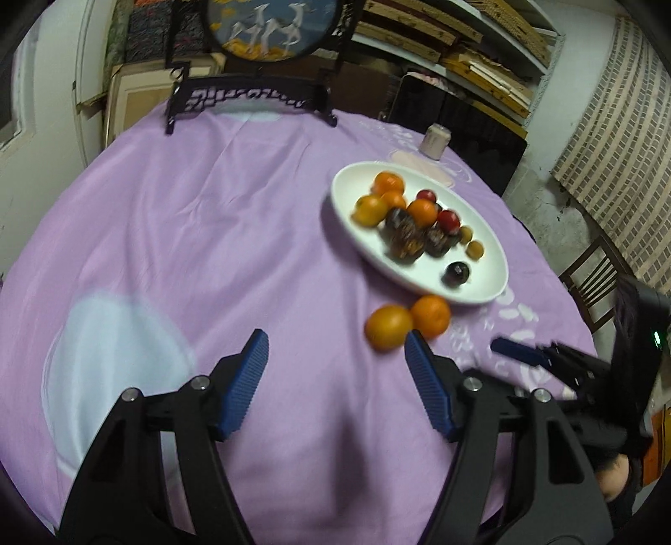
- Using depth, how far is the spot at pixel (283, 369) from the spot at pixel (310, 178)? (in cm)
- roughly 26.4 centimetres
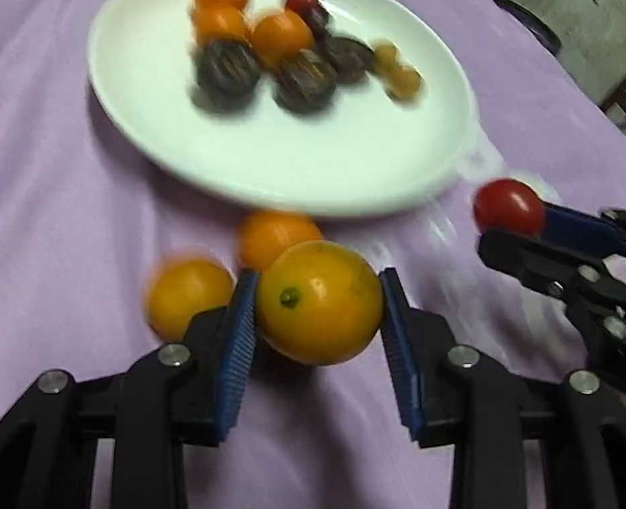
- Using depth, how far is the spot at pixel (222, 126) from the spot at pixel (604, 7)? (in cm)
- roughly 157.4 centimetres
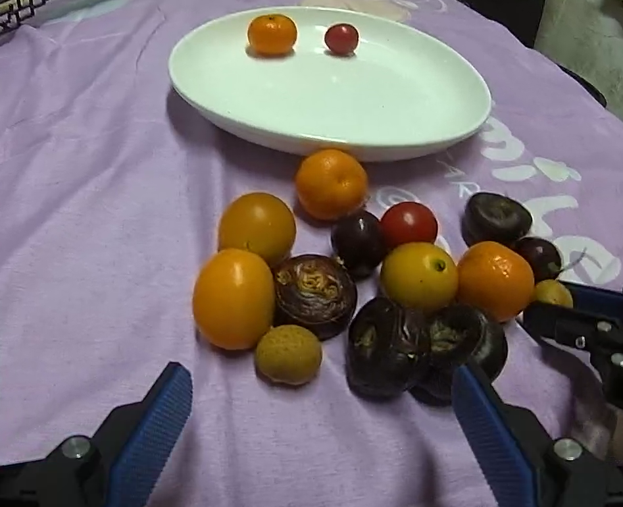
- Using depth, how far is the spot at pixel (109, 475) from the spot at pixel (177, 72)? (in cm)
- roughly 26.7 centimetres
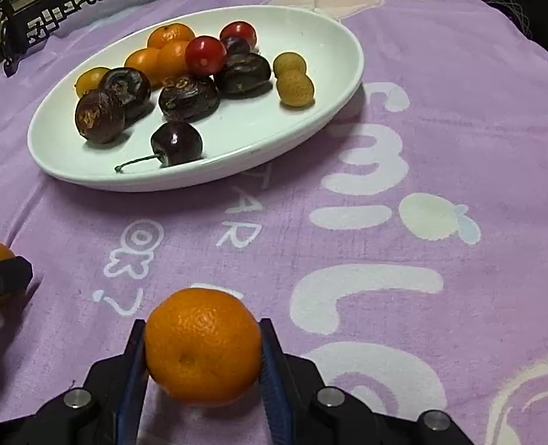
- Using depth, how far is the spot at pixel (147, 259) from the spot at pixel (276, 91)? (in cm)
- roughly 15.3 centimetres
